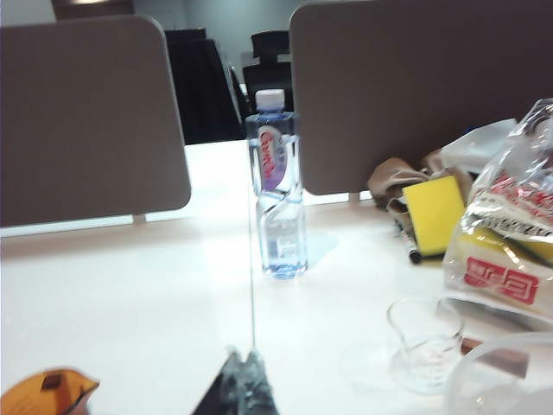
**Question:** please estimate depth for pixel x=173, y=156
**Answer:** 26.5 inches

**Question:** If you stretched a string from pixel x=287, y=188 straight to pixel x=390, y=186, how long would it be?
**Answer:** 9.9 inches

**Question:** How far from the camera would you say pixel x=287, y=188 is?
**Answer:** 18.2 inches

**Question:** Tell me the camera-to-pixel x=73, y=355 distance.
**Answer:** 15.6 inches

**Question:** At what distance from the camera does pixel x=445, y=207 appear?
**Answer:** 20.5 inches

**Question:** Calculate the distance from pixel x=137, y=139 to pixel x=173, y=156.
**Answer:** 2.5 inches

